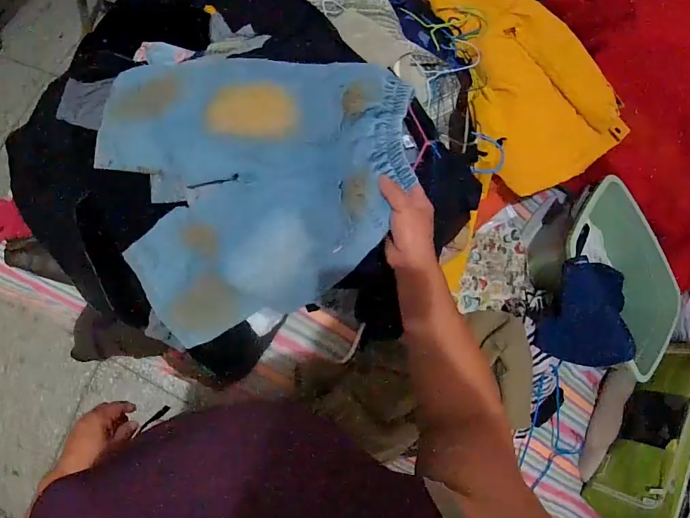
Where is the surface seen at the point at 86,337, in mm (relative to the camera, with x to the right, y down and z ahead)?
(-574, 168, 803)

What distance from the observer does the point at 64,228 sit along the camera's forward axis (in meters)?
0.66

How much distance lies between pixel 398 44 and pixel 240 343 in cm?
60.4

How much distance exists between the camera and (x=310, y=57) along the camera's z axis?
654mm

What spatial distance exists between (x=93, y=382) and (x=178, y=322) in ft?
2.24

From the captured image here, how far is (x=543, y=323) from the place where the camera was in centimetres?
87.2

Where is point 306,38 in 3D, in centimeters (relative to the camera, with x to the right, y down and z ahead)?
(-4.9, -38.8, 66.5)

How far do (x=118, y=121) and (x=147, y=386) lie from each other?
0.85 meters

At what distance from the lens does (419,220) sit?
51.1 centimetres

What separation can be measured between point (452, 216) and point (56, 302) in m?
0.79

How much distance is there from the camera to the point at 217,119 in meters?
0.67

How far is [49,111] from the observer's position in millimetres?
642

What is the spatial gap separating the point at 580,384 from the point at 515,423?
30.6 centimetres

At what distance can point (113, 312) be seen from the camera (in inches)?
28.29

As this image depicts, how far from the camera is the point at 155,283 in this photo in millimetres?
703

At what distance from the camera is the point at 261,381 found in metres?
0.79

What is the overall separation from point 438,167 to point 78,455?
0.62 m

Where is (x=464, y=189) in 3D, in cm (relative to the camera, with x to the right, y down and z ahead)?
(18.7, -10.9, 63.4)
